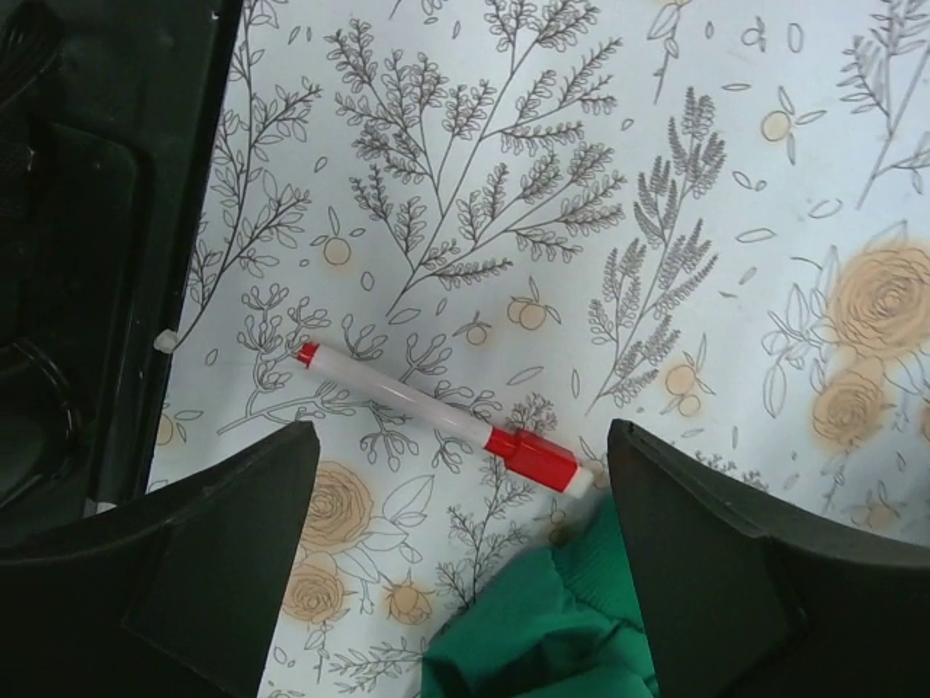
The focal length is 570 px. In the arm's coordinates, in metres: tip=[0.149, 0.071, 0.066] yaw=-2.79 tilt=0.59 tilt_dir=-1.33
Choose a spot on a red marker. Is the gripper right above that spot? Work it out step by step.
Red marker: at (528, 454)
Where the gripper would land: (451, 364)
Error right in the picture ≈ 0.026 m
Error up in the picture ≈ -0.030 m
Picture right, in the arm's axes = (cos(yaw), sin(yaw)) = (cos(-2.79), sin(-2.79)) = (-0.939, -0.344)
Picture up, in the arm's axes = (-sin(yaw), cos(yaw)) = (0.344, -0.939)
Move = error right × picture right + error up × picture up = 0.026 × (-0.939, -0.344) + (-0.030) × (0.344, -0.939) = (-0.035, 0.019) m
New position = tip + move = (0.149, 0.071) + (-0.035, 0.019) = (0.114, 0.090) m
Distance to move = √((-0.035)² + 0.019²) = 0.040 m
Lined up (within 0.02 m)? 0.040 ≥ 0.02, so no
